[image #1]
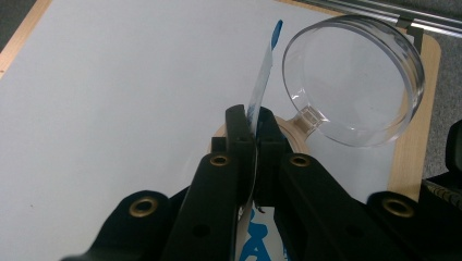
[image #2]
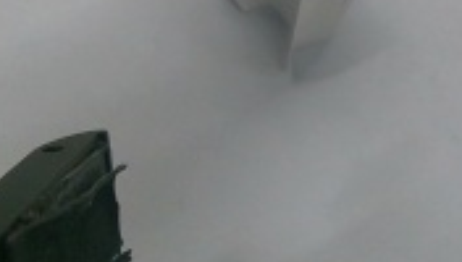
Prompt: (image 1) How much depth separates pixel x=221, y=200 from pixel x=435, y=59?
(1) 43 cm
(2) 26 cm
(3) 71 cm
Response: (2)

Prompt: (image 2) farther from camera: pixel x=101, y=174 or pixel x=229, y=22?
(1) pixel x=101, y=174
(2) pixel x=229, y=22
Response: (2)

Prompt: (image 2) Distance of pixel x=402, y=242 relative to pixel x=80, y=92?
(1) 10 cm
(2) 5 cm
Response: (1)

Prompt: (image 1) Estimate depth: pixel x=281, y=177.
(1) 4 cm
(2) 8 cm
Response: (2)

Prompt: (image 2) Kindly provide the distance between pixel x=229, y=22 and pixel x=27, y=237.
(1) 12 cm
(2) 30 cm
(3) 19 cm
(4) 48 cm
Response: (1)

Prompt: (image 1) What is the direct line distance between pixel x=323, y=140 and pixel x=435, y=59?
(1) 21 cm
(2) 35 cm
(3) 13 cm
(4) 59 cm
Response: (1)

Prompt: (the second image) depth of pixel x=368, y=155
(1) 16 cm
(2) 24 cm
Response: (1)

